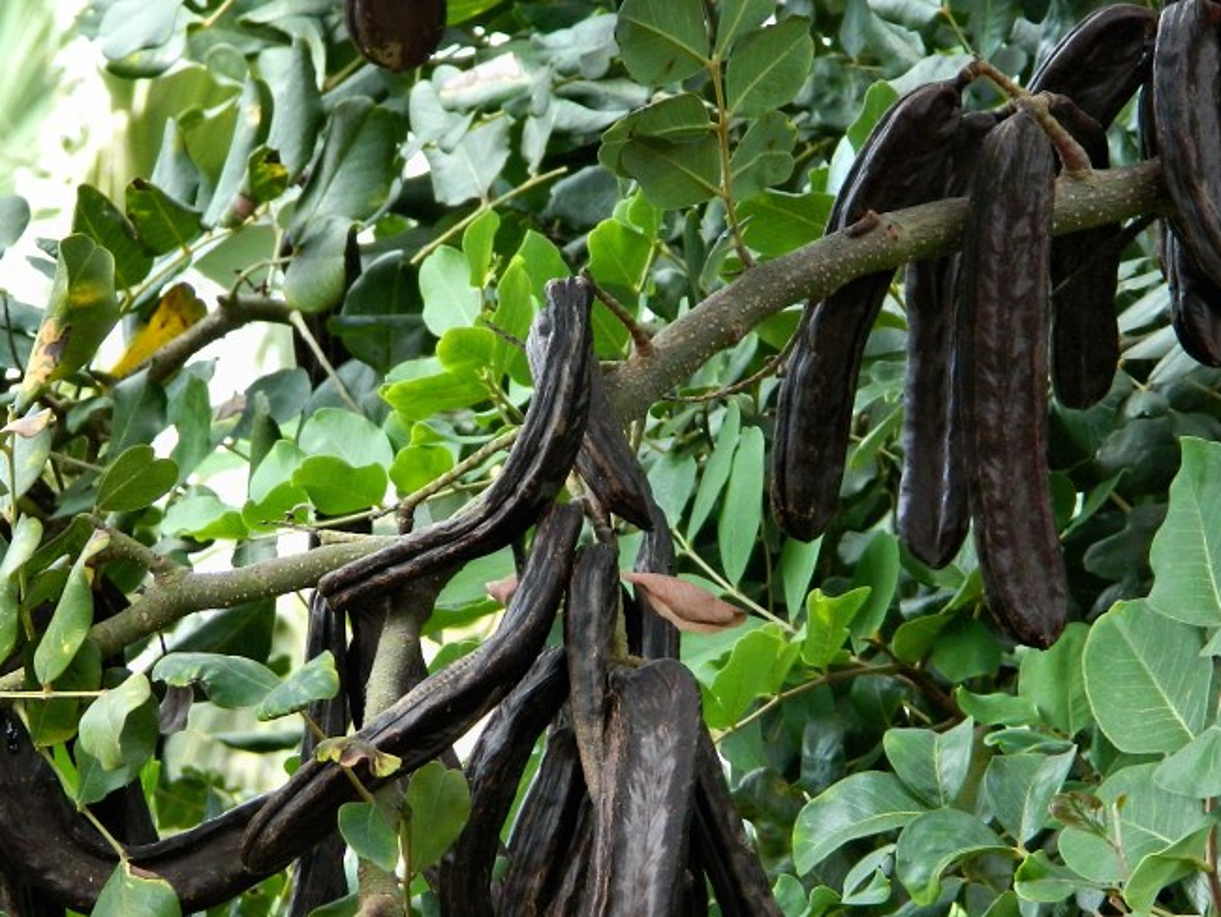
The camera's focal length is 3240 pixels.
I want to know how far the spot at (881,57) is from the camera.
132.3 centimetres
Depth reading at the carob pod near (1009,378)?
99.0 centimetres
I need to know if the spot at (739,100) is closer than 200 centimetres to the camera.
yes
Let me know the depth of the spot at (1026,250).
98.3 centimetres
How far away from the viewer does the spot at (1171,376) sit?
123.3 centimetres
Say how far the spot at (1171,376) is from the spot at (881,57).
19.6 centimetres
